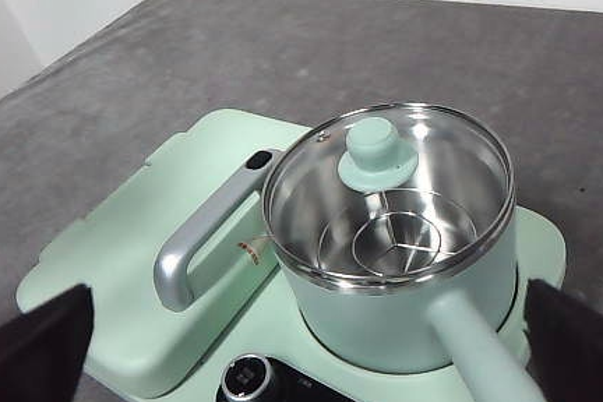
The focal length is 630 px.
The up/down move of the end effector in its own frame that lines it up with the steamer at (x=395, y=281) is 11 centimetres down.
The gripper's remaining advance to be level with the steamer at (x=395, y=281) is 18 centimetres.
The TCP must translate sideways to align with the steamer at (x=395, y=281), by 5 centimetres right.
